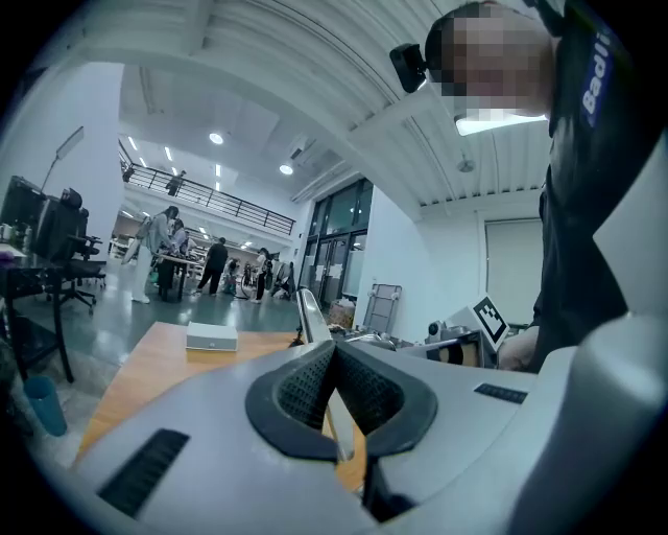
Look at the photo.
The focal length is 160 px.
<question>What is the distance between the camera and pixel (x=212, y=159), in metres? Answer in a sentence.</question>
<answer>In camera coordinates, pixel (x=212, y=159) has a depth of 3.614 metres.</answer>
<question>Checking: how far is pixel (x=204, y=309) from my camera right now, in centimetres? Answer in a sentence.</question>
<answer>The camera is separated from pixel (x=204, y=309) by 220.0 centimetres.</answer>
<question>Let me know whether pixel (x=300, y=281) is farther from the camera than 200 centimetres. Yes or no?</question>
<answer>Yes</answer>
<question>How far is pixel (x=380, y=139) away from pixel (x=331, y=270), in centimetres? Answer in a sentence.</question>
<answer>Pixel (x=331, y=270) lies at a distance from pixel (x=380, y=139) of about 357.5 centimetres.</answer>
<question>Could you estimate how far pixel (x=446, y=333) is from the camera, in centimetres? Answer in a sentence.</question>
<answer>The z-distance from the camera to pixel (x=446, y=333) is 18.0 centimetres.</answer>
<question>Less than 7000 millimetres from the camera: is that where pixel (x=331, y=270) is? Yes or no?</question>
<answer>Yes</answer>
